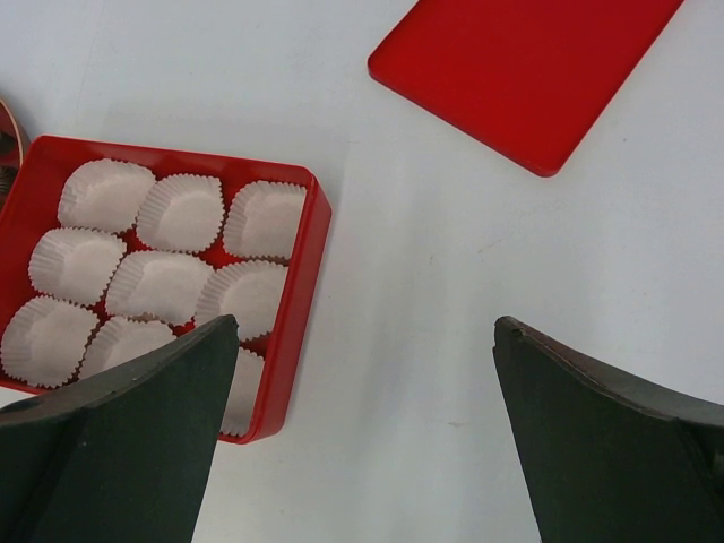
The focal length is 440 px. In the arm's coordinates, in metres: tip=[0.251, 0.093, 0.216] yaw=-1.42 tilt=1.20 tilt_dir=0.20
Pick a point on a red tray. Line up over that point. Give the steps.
Red tray: at (522, 74)
Spot straight below the gripper: (402, 374)
Offset right in the picture ~ 0.114 m
Offset up in the picture ~ 0.256 m
Picture right, in the arm's axes = (cos(yaw), sin(yaw)) = (cos(-1.42), sin(-1.42)) = (0.150, -0.989)
Picture up, in the arm's axes = (-sin(yaw), cos(yaw)) = (0.989, 0.150)
Move = offset right * picture right + offset up * picture up = 0.114 * (0.150, -0.989) + 0.256 * (0.989, 0.150) = (0.270, -0.074) m
New position = tip + move = (0.251, 0.093) + (0.270, -0.074) = (0.521, 0.019) m
Distance to move = sqrt(0.270**2 + (-0.074)**2) = 0.280 m
Lined up already (within 0.02 m)? 0.280 >= 0.02, so no
